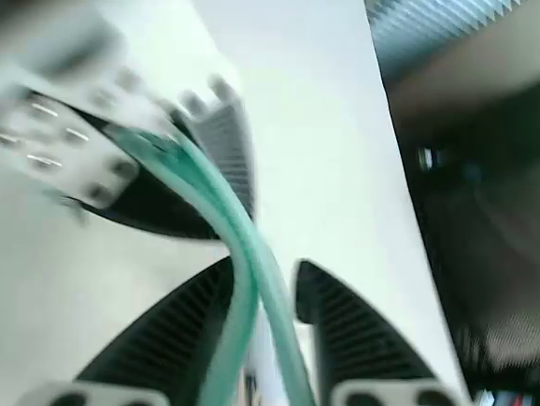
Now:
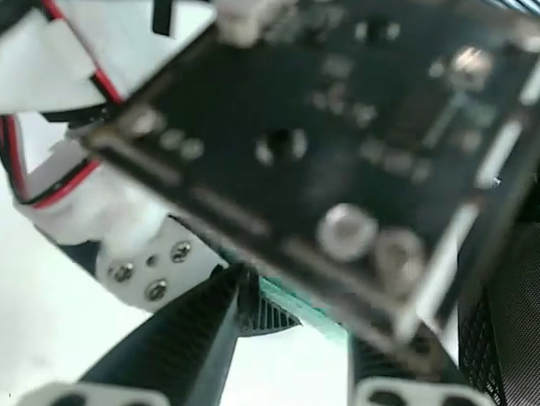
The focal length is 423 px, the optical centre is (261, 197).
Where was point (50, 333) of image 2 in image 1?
[47, 340]
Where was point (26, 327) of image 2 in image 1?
[18, 341]
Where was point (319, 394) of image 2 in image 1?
hidden
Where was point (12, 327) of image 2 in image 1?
[3, 345]
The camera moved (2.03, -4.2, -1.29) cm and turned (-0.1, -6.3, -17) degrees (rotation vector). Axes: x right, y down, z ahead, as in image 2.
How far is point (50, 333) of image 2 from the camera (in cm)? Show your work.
Same point in image 1: (47, 340)
Lens distortion: small
Without the rotation = (47, 340) rotated by (0.1, 6.3, 17) degrees = (72, 273)
Shift in y = 273 − 333 = -60 px
Pixels from centre = 273 − 197 = 76 px
Depth = (focal length × move down − pixels from centre × move ahead) ÷ shift = (423 × (-4.2) − 76 × (-1.29)) ÷ (-60) = (-1776.6 − (-98.04)) ÷ (-60) = -1678.56 ÷ (-60) = 28.0 cm
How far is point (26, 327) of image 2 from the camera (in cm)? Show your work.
Same point in image 1: (18, 341)
Lens distortion: small
Without the rotation = (18, 341) rotated by (0.1, 6.3, 17) degrees = (47, 266)
Shift in y = 266 − 327 = -61 px
Pixels from centre = 266 − 197 = 69 px
Depth = (focal length × move down − pixels from centre × move ahead) ÷ shift = (423 × (-4.2) − 69 × (-1.29)) ÷ (-61) = (-1776.6 − (-89.01)) ÷ (-61) = -1687.59 ÷ (-61) = 27.7 cm
